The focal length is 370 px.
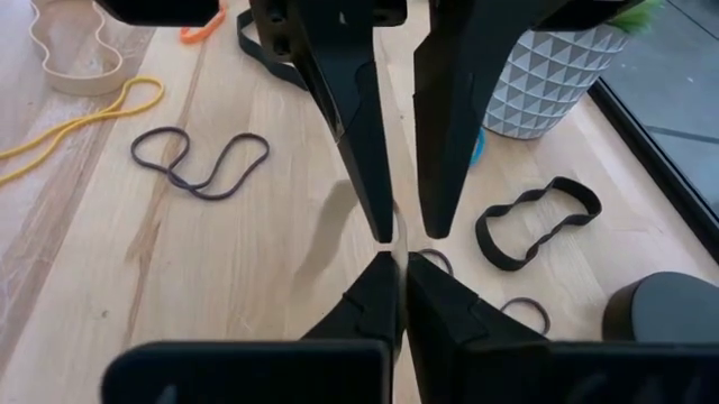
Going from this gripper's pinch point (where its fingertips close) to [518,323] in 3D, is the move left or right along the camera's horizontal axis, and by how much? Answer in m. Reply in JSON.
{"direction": "right", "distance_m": 0.017}

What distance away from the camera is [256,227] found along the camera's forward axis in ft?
0.800

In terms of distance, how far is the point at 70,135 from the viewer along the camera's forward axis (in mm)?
248

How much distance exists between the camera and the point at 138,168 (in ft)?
0.810

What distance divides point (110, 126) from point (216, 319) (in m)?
0.168

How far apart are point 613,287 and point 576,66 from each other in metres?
0.191

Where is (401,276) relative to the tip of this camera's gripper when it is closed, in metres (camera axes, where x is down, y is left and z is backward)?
(-0.001, 0.001, 0.019)

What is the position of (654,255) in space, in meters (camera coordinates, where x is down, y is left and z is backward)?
(0.047, -0.269, -0.333)

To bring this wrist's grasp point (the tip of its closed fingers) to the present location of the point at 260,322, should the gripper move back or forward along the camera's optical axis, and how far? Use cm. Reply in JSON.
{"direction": "forward", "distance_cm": 9.8}

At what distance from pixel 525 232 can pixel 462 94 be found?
236mm

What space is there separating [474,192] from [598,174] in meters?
0.171

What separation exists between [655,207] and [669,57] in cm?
403.8

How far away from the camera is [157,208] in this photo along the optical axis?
233mm

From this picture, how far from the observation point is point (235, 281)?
218 mm

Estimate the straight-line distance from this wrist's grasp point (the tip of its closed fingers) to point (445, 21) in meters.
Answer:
0.076

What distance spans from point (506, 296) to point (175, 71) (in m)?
0.327

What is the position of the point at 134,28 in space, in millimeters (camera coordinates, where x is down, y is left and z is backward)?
(-162, 211, -334)

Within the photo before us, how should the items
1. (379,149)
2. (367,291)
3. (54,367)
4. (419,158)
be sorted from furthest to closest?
(54,367) > (419,158) > (379,149) > (367,291)

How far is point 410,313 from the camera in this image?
0.292 ft

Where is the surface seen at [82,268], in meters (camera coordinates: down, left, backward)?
(0.036, 0.155, -0.200)

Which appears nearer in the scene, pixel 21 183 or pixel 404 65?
pixel 21 183

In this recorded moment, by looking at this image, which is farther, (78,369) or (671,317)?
(671,317)

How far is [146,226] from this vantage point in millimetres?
224

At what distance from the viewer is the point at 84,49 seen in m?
0.299

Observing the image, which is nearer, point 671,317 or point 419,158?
point 419,158

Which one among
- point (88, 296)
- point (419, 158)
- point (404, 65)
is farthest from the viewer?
point (404, 65)

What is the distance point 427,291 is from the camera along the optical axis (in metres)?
0.078
